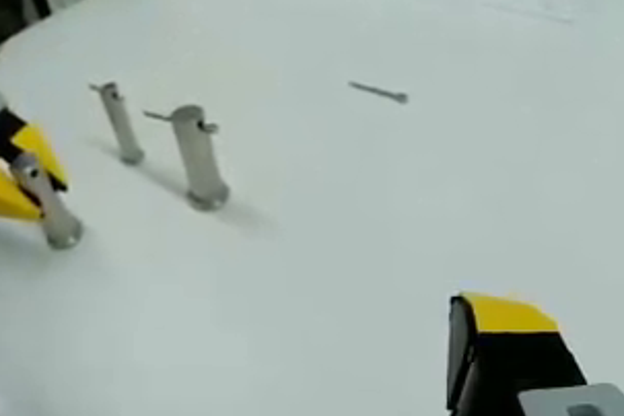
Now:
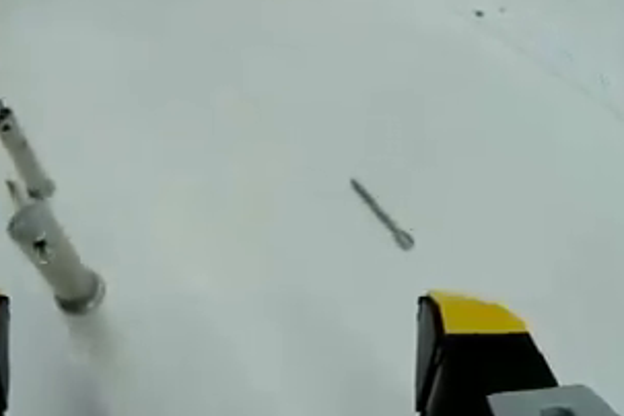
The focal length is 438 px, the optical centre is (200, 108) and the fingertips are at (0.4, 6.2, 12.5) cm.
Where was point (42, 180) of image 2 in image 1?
[135, 149]
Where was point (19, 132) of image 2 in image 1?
[119, 104]
